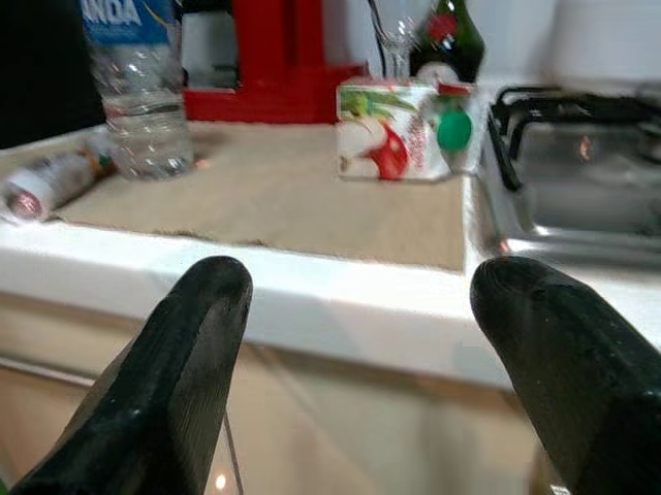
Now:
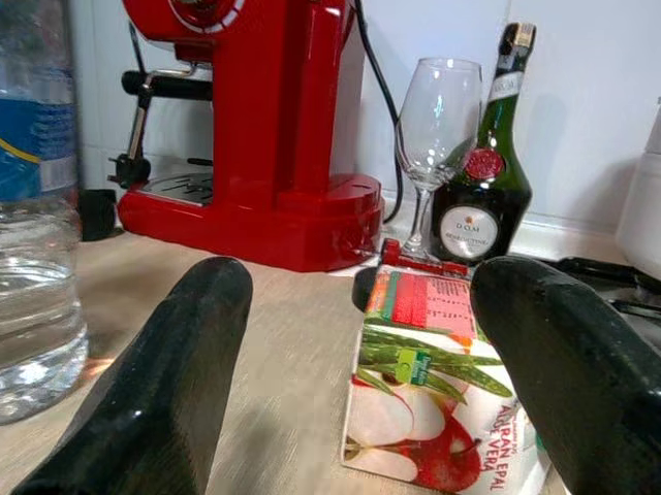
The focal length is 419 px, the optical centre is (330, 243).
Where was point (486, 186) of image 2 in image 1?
[449, 46]
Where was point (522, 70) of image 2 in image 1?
out of view
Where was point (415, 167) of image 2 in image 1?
[390, 38]
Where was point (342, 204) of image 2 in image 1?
[337, 72]
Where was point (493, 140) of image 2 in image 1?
[451, 6]
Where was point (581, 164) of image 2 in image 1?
[534, 22]
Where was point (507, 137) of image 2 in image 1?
[462, 3]
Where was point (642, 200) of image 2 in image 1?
[559, 33]
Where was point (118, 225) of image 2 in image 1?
hidden
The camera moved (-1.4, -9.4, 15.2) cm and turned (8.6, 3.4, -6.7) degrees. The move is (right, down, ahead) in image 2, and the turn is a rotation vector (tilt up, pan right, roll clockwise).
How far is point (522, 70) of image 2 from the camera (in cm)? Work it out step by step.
Same point in image 1: out of view, so can't triangulate
Depth by eye ~ 39.6 cm
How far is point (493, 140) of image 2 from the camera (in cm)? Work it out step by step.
Same point in image 1: (451, 6)
Lens distortion: small
Without the rotation = (451, 6) rotated by (-8.6, -3.4, 6.7) degrees = (439, 99)
Shift in x = 439 - 493 = -54 px
Pixels from centre = 439 - 330 = 109 px
Depth = (focal length * move right - pixels from centre * move ahead) / shift = (419 * (-1.4) - 109 * 15.2) / (-54) = (-586.6 - 1656.8) / (-54) = -2243.4 / (-54) = 41.5 cm
